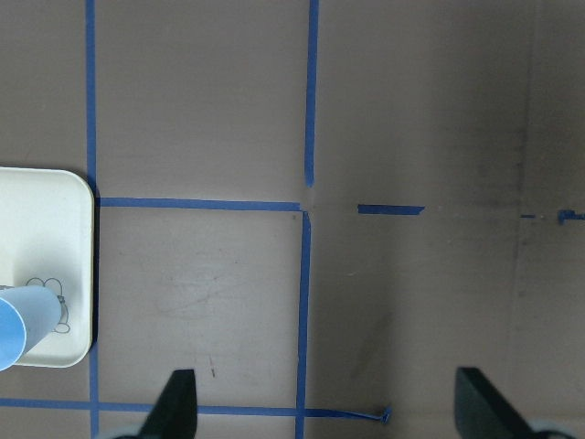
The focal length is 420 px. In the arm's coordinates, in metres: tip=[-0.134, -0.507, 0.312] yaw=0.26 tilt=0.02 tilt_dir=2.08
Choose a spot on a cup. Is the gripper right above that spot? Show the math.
Cup: pixel (29, 308)
Going straight down, the gripper lands at: (307, 248)
Error right in the picture ≈ -0.277 m
Error up in the picture ≈ -0.047 m
Picture right, in the arm's axes = (cos(yaw), sin(yaw)) = (cos(0.26), sin(0.26)) = (0.966, 0.257)
Picture up, in the arm's axes = (-sin(yaw), cos(yaw)) = (-0.257, 0.966)
Move = error right * picture right + error up * picture up = -0.277 * (0.966, 0.257) + (-0.047) * (-0.257, 0.966) = (-0.256, -0.117) m
Goal = tip + move = (-0.134, -0.507) + (-0.256, -0.117) = (-0.390, -0.624) m
Distance to move = sqrt((-0.256)^2 + (-0.117)^2) = 0.281 m
Lined up (within 0.02 m)? 0.281 >= 0.02, so no
